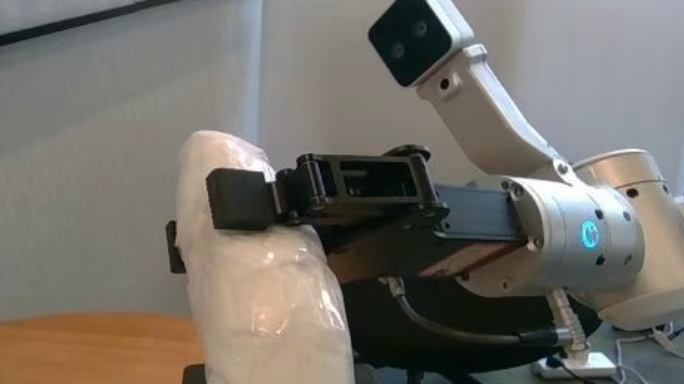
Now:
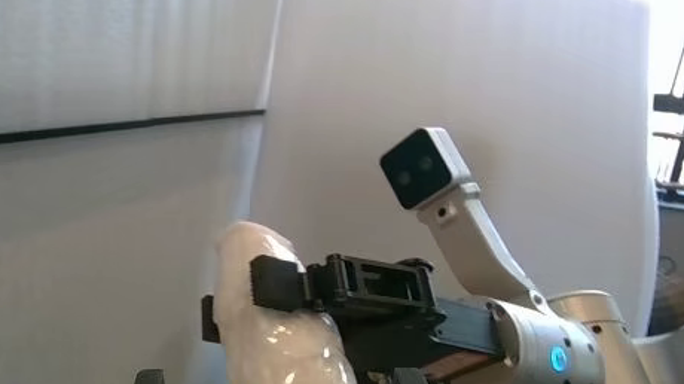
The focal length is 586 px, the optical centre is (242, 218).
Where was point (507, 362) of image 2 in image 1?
[531, 246]
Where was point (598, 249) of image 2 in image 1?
[638, 86]
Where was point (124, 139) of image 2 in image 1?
[109, 30]
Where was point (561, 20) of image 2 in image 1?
out of view
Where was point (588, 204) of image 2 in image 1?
[627, 37]
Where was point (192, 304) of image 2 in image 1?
hidden
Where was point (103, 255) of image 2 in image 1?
[108, 157]
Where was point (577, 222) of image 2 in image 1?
[615, 59]
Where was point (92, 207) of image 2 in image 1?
[88, 109]
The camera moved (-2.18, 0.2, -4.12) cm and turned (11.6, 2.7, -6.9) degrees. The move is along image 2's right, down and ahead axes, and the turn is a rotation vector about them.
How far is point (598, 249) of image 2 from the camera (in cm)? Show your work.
In image 1: (638, 86)
Lens distortion: small
With the camera's turn undone = (638, 86) rotated by (-11.6, -2.7, 6.9) degrees = (598, 253)
Disparity in y = 253 − 249 = 4 px, too small to triangulate
Depth by eye ≈ 114.5 cm
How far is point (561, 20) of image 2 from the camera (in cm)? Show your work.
In image 1: out of view, so can't triangulate
Depth by eye ≈ 109.6 cm
